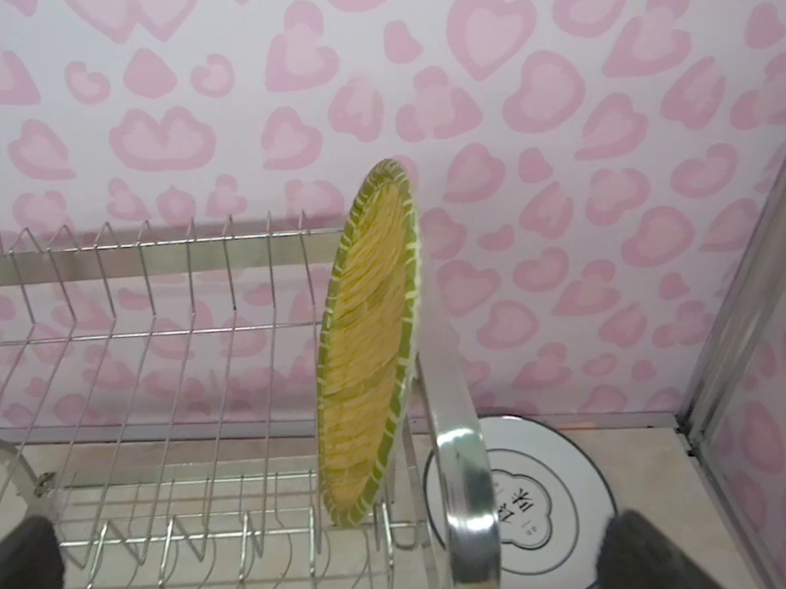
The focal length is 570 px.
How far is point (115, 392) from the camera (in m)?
0.73
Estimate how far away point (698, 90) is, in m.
0.51
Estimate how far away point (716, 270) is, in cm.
61.1
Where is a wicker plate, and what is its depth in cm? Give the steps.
Position in the image: (365, 349)
Endpoints: (350, 526), (383, 161)
Size in the image = sqrt((383 - 350)**2 + (526 - 161)**2) = 366 px
Real size ~ 17.6 cm
Distance from the camera = focal length * real size / size in the image = 570 * 17.6 / 366 = 27.4 cm
